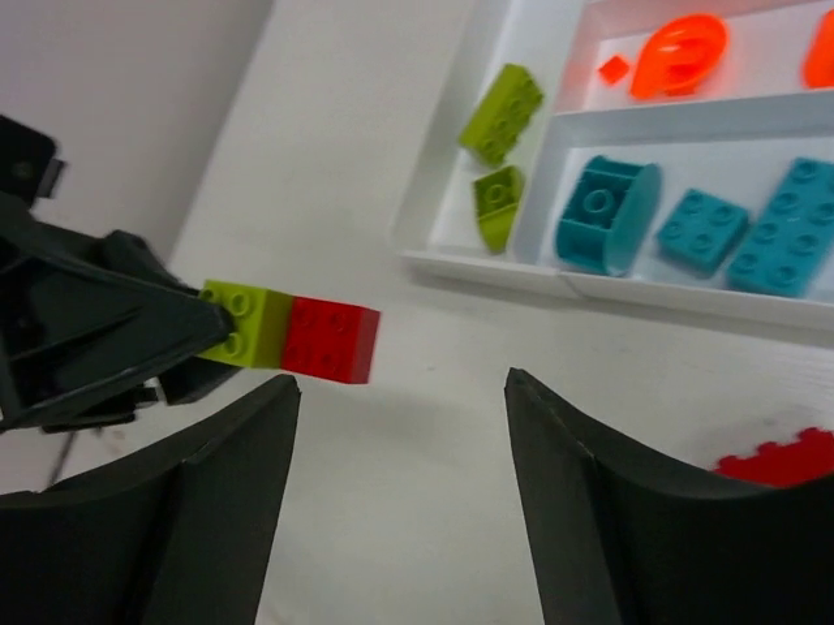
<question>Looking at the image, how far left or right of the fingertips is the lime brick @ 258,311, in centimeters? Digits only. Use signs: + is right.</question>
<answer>-5.5</answer>
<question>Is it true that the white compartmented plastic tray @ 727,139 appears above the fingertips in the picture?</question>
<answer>yes</answer>
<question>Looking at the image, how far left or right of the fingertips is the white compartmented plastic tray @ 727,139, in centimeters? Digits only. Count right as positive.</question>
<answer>17.3</answer>
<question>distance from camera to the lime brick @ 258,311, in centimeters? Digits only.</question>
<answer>19.4</answer>
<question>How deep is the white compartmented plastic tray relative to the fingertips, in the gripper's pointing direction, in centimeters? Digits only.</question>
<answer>16.8</answer>
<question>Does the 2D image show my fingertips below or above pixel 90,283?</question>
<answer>below</answer>
